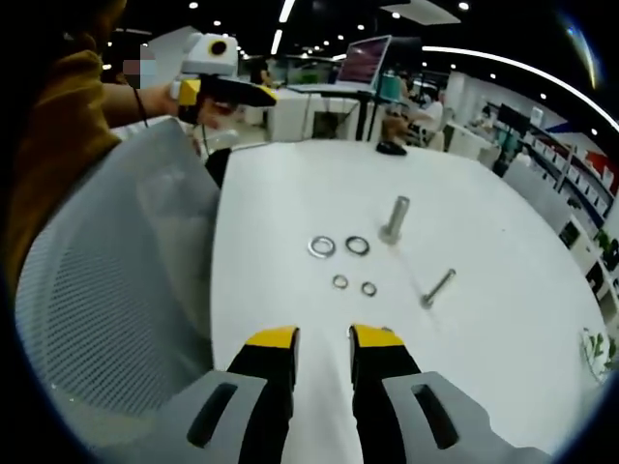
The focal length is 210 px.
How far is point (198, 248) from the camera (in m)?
0.24
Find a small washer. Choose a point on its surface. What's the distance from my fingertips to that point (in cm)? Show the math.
Where the fingertips would meet: pixel (322, 329), depth: about 12.5 cm
Small washer: pixel (353, 241), depth: about 27.2 cm
Forward = object depth - fingertip depth = 27.2 - 12.5 = 14.7 cm
Right of the fingertips: about 4.5 cm
Down from the fingertips: about -5.5 cm
Distance = sqrt(forward^2 + right^2 + down^2) = sqrt(14.7^2 + 4.5^2 + (-5.5)^2) = 16.3 cm
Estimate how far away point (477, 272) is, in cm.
24.7
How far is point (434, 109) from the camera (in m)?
1.77
